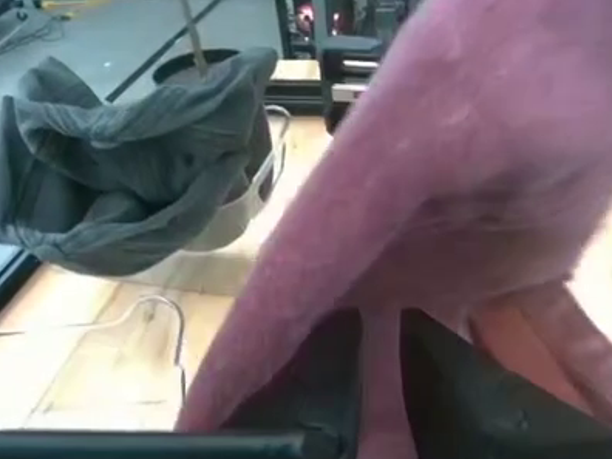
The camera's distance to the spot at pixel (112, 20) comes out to 4.007 m.
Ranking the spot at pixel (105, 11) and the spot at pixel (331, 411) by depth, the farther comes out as the spot at pixel (105, 11).
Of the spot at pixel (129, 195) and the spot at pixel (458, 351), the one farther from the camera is the spot at pixel (129, 195).
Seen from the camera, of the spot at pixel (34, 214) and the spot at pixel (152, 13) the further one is the spot at pixel (152, 13).
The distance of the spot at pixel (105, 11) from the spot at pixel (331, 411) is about 4.777 m.
